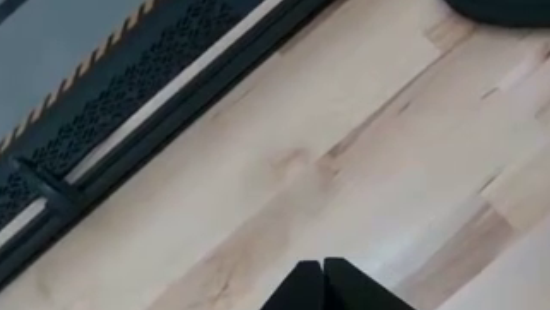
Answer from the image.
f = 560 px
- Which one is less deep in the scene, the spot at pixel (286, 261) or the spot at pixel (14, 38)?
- The spot at pixel (286, 261).
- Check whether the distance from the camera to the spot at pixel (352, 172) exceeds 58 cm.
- No.
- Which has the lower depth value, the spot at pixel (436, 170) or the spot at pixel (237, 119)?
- The spot at pixel (436, 170).
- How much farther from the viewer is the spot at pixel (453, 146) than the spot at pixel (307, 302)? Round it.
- 30 cm.
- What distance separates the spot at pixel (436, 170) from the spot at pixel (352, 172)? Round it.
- 6 cm.
